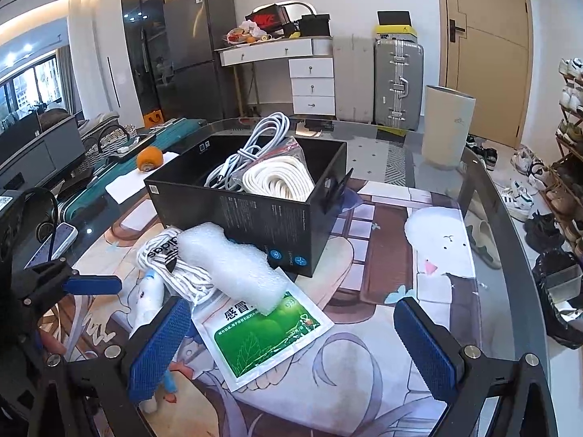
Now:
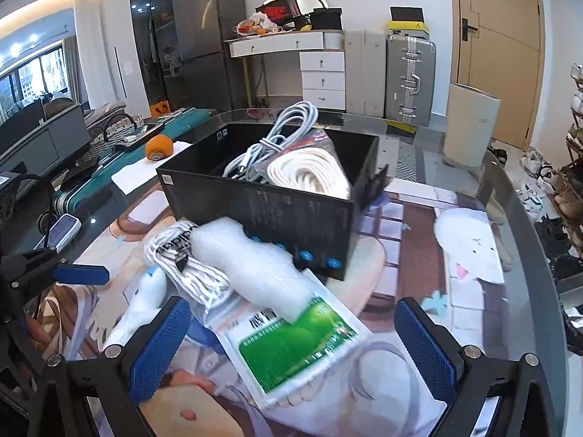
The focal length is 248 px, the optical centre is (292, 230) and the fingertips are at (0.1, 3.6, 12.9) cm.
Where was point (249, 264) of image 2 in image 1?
[228, 263]
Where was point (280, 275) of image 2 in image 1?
[256, 273]
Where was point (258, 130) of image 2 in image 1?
[236, 141]
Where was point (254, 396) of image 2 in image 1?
[227, 380]
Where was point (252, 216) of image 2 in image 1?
[228, 220]
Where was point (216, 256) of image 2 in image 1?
[201, 257]
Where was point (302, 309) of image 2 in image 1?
[275, 303]
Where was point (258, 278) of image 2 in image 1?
[236, 276]
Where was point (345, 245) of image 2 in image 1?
[308, 244]
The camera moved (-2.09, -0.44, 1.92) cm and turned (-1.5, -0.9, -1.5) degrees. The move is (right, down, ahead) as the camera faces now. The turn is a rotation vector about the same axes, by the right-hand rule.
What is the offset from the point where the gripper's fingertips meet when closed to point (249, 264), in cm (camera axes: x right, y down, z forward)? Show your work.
Match in image 1: (228, 263)
Lens distortion: too large to triangulate
Estimated depth: about 15.7 cm
Right of the camera = (x - centre x) * depth / focal length = (249 - 292) * 15.7 / 248 = -2.7 cm
Down from the camera = (y - centre y) * depth / focal length = (264 - 230) * 15.7 / 248 = 2.2 cm
Offset = (right, down, depth) - fingertips = (-2.7, 2.2, 15.7) - (0.1, 3.6, 12.9) = (-2.8, -1.4, 2.8) cm
Would closing now pinch that exact spot? no
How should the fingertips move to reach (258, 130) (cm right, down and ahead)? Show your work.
Match in image 1: (236, 141)
Lens distortion: too large to triangulate
Estimated depth: about 26.0 cm
Right of the camera: about -3.9 cm
Down from the camera: about -11.3 cm
Offset = (right, down, depth) - fingertips = (-3.9, -11.3, 26.0) - (0.1, 3.6, 12.9) = (-4.0, -14.9, 13.1) cm
Would closing now pinch that exact spot? no
